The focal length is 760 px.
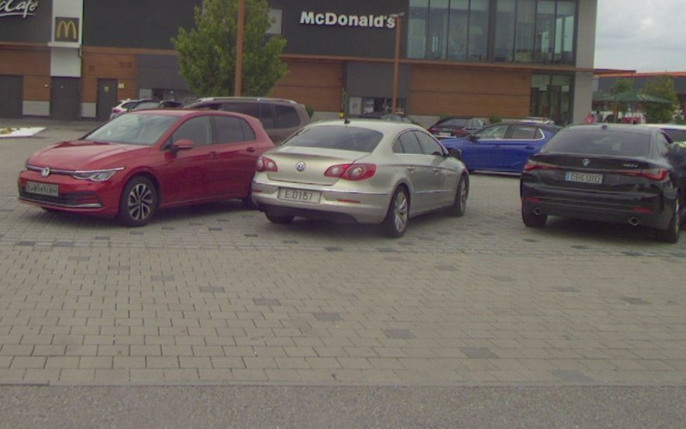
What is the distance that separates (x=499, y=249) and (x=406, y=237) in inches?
41.8

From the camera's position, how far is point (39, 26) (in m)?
38.5

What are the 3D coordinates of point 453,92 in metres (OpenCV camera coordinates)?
(6.27, -6.78, 45.49)

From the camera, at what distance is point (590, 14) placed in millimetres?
47024

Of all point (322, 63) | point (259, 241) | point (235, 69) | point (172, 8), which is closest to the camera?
point (259, 241)

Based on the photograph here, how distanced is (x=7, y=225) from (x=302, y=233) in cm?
352

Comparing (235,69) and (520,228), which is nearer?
(520,228)

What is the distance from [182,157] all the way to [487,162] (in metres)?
12.5

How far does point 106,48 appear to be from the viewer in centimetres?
3970

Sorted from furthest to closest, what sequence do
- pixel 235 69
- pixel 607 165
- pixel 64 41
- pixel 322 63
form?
1. pixel 322 63
2. pixel 64 41
3. pixel 235 69
4. pixel 607 165

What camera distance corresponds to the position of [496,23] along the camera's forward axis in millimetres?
45577

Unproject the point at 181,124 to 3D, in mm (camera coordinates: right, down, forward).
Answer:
(-2163, -1151, 10064)

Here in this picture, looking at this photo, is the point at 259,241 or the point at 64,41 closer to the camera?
the point at 259,241

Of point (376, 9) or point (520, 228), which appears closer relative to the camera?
point (520, 228)

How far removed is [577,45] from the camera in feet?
154

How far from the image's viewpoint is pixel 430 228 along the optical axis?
10.2 meters

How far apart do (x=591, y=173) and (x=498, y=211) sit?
2369 mm

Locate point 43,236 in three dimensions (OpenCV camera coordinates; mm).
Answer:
(-3272, 264, 8059)

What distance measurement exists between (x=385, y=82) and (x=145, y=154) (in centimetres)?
3468

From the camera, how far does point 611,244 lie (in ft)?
32.6

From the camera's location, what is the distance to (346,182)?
893cm

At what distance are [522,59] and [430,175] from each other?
125 feet

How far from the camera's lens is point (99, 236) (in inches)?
323
